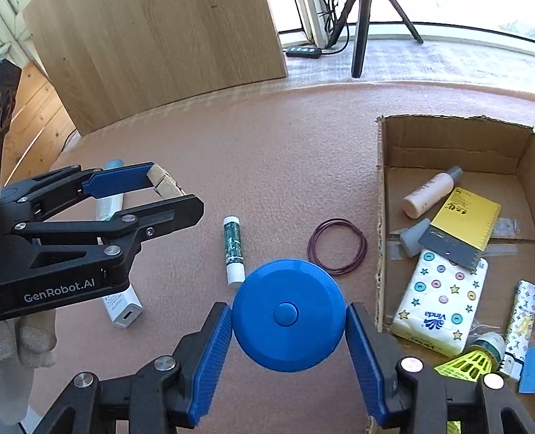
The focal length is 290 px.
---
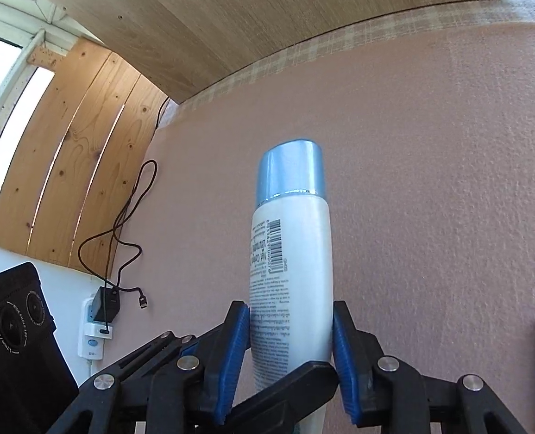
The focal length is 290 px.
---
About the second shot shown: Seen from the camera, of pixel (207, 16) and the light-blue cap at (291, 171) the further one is pixel (207, 16).
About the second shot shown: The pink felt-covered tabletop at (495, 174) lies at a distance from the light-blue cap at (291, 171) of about 13 cm.
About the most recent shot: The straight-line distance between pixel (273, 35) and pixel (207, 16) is 10 cm.
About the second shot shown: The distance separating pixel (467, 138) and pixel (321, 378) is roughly 17 cm.
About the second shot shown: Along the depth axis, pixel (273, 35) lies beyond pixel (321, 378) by 23 cm.
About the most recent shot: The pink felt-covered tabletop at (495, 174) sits 13 cm from the camera.
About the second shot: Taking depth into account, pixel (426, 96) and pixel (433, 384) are 20 cm apart.
